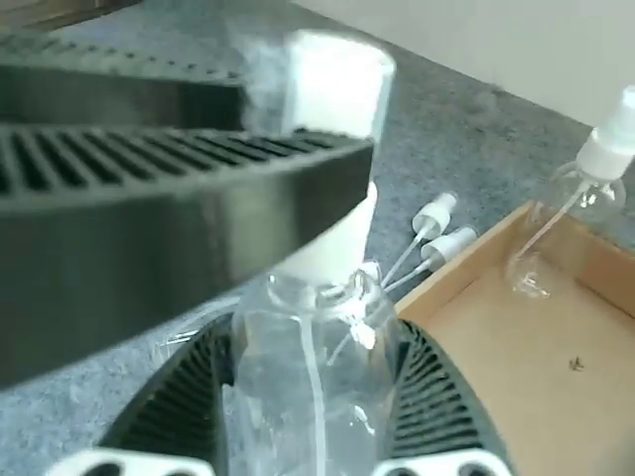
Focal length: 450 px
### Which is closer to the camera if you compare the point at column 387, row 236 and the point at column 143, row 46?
the point at column 387, row 236

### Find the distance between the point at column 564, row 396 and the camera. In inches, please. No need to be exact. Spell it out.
ten inches

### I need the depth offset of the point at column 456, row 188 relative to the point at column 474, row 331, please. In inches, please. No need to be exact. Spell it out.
three inches

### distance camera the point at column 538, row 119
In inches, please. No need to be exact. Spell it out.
seventeen inches

